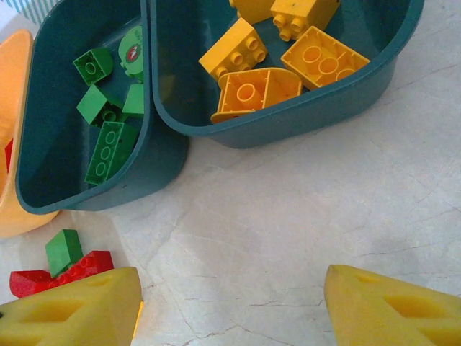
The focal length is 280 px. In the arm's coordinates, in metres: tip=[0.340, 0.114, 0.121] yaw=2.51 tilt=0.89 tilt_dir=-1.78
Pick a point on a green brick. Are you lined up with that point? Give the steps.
Green brick: at (63, 249)
Spot straight below the gripper: (306, 274)
Offset right in the image ≈ -0.237 m
Offset up in the image ≈ 0.024 m
Image right, in the arm's axes = (cos(yaw), sin(yaw)) = (cos(2.51), sin(2.51)) = (-0.807, 0.590)
Image up, in the arm's axes = (-sin(yaw), cos(yaw)) = (-0.590, -0.807)
Move = offset right × image right + offset up × image up = -0.237 × (-0.807, 0.590) + 0.024 × (-0.590, -0.807) = (0.177, -0.159) m
Goal = tip + move = (0.340, 0.114) + (0.177, -0.159) = (0.517, -0.045) m
Length of the move = √(0.177² + (-0.159)²) = 0.238 m
Lined up (within 0.02 m)? 0.238 ≥ 0.02, so no
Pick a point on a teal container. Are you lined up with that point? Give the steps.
Teal container: at (377, 28)
Spot straight below the gripper: (306, 274)
Offset right in the image ≈ 0.067 m
Offset up in the image ≈ 0.161 m
Image right, in the arm's axes = (cos(yaw), sin(yaw)) = (cos(2.51), sin(2.51)) = (-0.807, 0.590)
Image up, in the arm's axes = (-sin(yaw), cos(yaw)) = (-0.590, -0.807)
Move = offset right × image right + offset up × image up = 0.067 × (-0.807, 0.590) + 0.161 × (-0.590, -0.807) = (-0.149, -0.090) m
Goal = tip + move = (0.340, 0.114) + (-0.149, -0.090) = (0.191, 0.024) m
Length of the move = √((-0.149)² + (-0.090)²) = 0.174 m
Lined up (within 0.02 m)? 0.174 ≥ 0.02, so no
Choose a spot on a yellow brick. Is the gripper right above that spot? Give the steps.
Yellow brick: at (240, 48)
Spot straight below the gripper: (306, 274)
Offset right in the image ≈ -0.027 m
Offset up in the image ≈ 0.166 m
Image right, in the arm's axes = (cos(yaw), sin(yaw)) = (cos(2.51), sin(2.51)) = (-0.807, 0.590)
Image up, in the arm's axes = (-sin(yaw), cos(yaw)) = (-0.590, -0.807)
Move = offset right × image right + offset up × image up = -0.027 × (-0.807, 0.590) + 0.166 × (-0.590, -0.807) = (-0.076, -0.150) m
Goal = tip + move = (0.340, 0.114) + (-0.076, -0.150) = (0.264, -0.036) m
Length of the move = √((-0.076)² + (-0.150)²) = 0.168 m
Lined up (within 0.02 m)? 0.168 ≥ 0.02, so no
